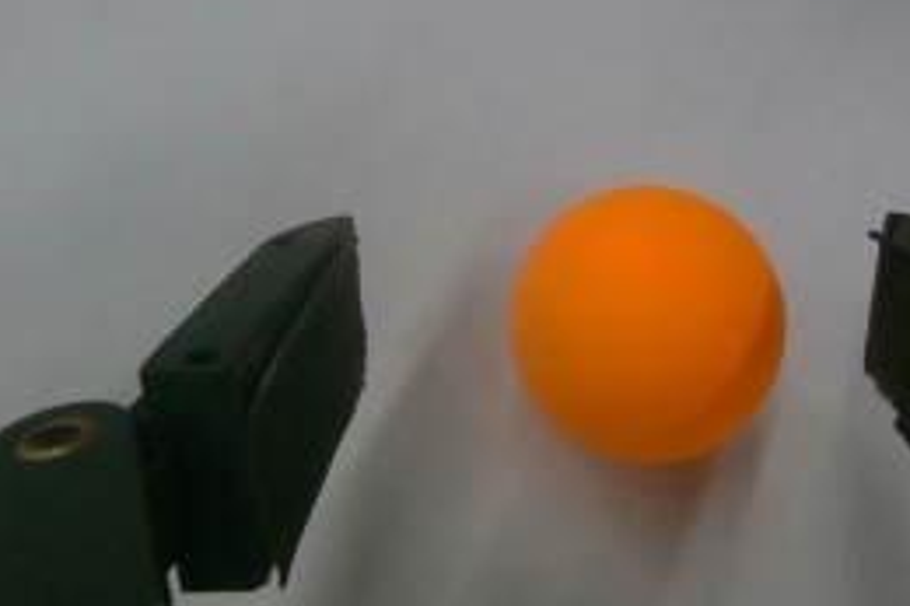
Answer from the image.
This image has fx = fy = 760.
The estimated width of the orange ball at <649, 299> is 3.7cm.
